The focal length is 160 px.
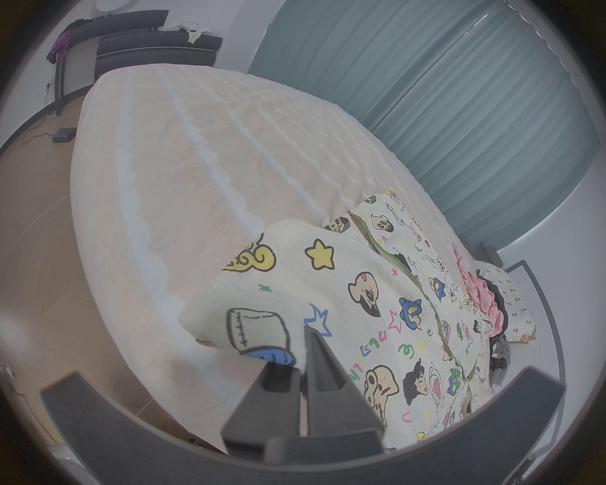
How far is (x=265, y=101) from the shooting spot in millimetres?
307

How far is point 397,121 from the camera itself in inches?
40.54

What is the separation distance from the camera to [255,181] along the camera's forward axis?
0.154 m

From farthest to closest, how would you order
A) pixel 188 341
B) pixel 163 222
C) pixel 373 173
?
1. pixel 373 173
2. pixel 163 222
3. pixel 188 341

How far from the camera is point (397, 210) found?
12.59 inches

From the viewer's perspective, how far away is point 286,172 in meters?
0.189

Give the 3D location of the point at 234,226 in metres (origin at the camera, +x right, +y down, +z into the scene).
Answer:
(-0.051, -0.012, 0.118)

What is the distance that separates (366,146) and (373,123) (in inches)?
36.98

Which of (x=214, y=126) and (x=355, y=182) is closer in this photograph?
(x=214, y=126)

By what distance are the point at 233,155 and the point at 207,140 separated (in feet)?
0.122

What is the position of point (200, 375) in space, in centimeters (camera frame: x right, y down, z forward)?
(-5.6, 7.3, 6.5)

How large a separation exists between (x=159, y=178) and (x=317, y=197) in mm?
163

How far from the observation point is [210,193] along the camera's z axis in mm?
120

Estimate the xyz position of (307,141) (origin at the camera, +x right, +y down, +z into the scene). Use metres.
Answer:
(0.009, -0.190, 0.277)

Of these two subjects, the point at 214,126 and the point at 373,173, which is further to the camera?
the point at 373,173

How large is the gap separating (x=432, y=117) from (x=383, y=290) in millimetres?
1575

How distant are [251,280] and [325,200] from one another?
0.466ft

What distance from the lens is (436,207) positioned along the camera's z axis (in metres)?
0.867

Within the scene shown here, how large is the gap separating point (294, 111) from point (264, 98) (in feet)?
0.277

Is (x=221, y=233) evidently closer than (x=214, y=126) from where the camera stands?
Yes

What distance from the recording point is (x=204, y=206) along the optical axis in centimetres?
11.2

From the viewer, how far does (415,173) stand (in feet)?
3.855

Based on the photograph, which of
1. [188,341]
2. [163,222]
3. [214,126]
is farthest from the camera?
[214,126]
